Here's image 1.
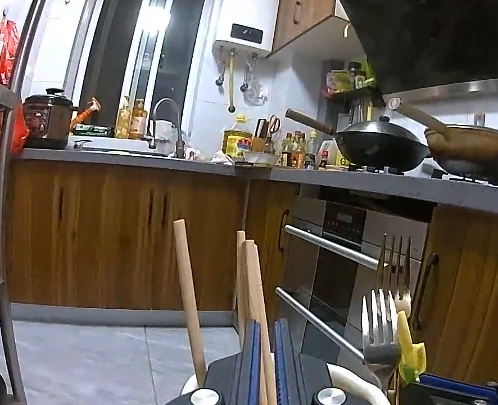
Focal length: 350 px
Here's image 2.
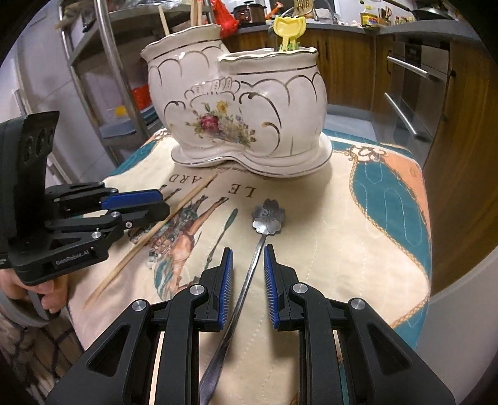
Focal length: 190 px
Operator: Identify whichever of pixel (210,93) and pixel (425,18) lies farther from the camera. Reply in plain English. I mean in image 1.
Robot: pixel (210,93)
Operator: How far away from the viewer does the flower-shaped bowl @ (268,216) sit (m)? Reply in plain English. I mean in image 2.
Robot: The depth is 0.15 m.
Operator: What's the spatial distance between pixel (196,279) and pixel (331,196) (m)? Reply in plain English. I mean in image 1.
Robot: Around 0.85 m, point to point.
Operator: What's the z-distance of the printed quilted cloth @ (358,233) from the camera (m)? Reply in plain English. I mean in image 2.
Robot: The camera is 0.13 m from the printed quilted cloth @ (358,233).
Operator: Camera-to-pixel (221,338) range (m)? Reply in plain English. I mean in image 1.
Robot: Roughly 1.50 m.
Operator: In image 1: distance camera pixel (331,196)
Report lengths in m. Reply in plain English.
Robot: That's 0.97 m.
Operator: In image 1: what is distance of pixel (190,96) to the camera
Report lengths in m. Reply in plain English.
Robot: 2.09 m, roughly.
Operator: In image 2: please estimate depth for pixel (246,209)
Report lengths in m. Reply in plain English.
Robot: I'd say 0.17 m.
